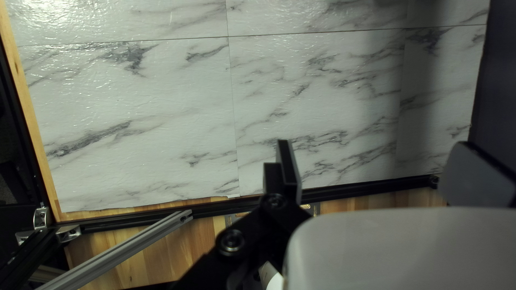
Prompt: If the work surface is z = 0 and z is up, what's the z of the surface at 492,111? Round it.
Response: It's 3 centimetres up.

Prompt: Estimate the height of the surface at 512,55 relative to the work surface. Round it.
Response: It's 5 centimetres up.

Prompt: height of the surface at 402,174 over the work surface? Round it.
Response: Its height is 0 centimetres.

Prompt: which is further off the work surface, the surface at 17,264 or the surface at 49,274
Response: It's the surface at 17,264.

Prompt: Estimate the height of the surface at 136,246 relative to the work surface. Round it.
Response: Its height is 9 centimetres.

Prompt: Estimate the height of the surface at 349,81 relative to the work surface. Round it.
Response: Its height is 0 centimetres.

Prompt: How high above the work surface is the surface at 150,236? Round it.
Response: Its height is 7 centimetres.

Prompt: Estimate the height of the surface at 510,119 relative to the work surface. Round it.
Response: Its height is 6 centimetres.

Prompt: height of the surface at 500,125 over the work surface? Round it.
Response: It's 5 centimetres up.

